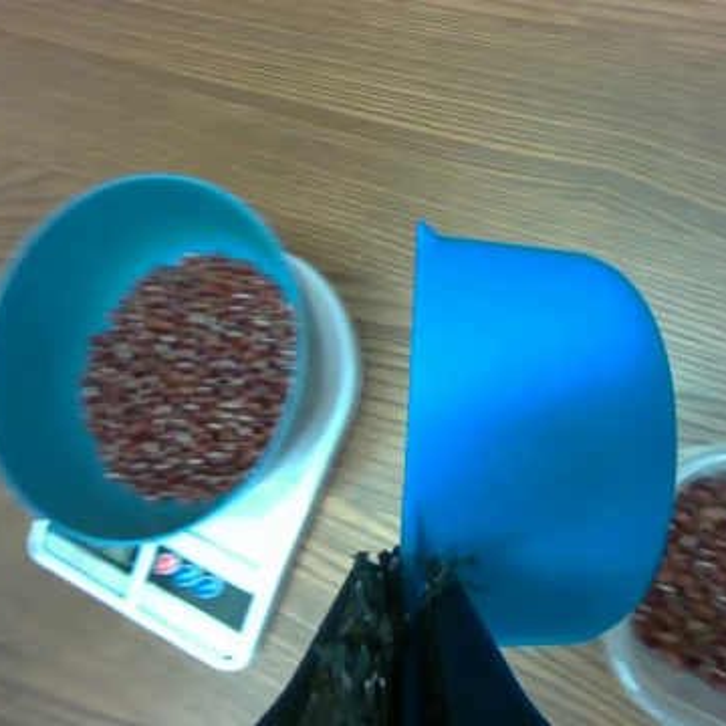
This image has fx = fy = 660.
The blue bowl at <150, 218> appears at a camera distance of 0.33 m.
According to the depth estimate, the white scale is 0.36 m from the camera.
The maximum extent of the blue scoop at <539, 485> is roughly 0.07 m.
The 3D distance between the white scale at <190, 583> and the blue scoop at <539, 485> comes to 0.31 m.
